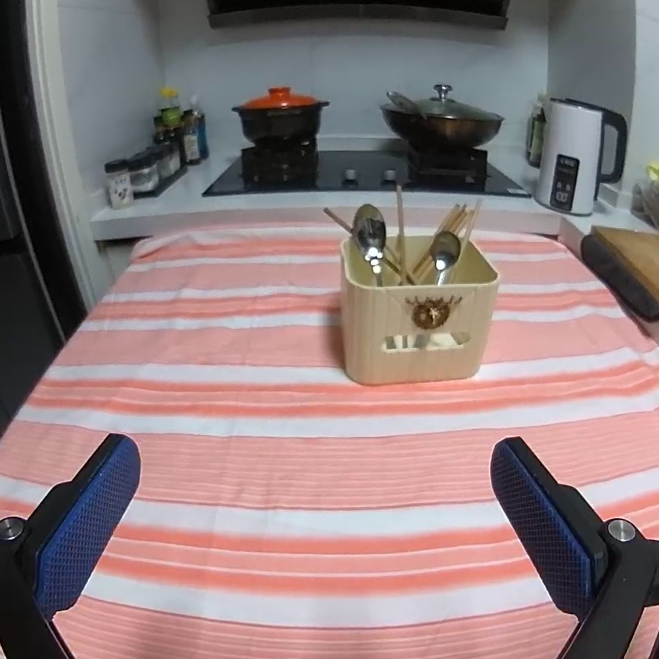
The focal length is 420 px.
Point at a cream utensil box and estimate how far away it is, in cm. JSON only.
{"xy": [402, 333], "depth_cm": 42.4}
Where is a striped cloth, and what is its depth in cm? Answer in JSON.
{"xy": [318, 518], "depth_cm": 32.9}
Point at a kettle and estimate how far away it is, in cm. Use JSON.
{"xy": [572, 165], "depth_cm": 70.8}
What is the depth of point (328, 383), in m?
0.468
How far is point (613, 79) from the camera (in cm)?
73.0
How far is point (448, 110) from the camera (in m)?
0.872
